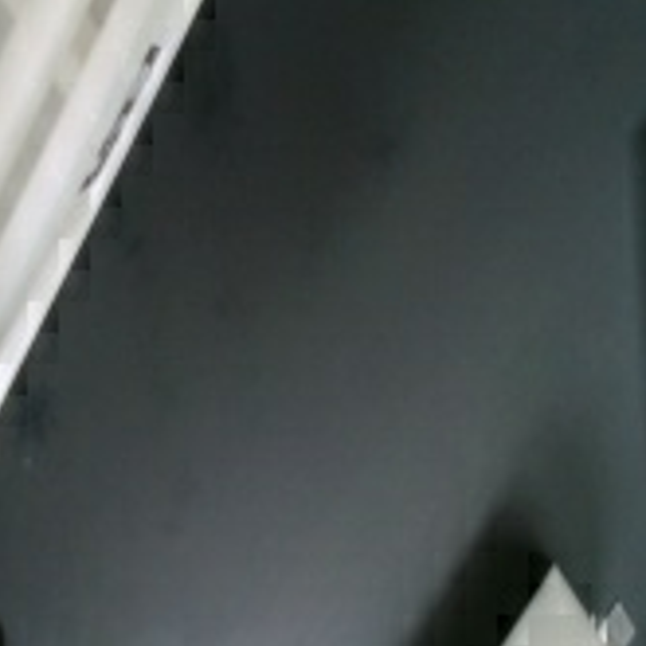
### How far do you reckon point (507, 56) is from the black desk at (350, 358) in meters?
~0.053 metres.

### Let me check the distance from point (213, 409) to point (80, 99). I need it in meters.
~0.073 metres.

### Nearer to camera: the black desk at (350, 358), or point (80, 99)?
Point (80, 99).

### Find the distance between point (217, 205) and the camera. I need it in meters.
~0.142 metres.

### Depth of point (405, 95) from the viewer in meters?
~0.146 metres.

### How far from point (342, 538) is point (84, 507) in meters?
~0.064 metres.

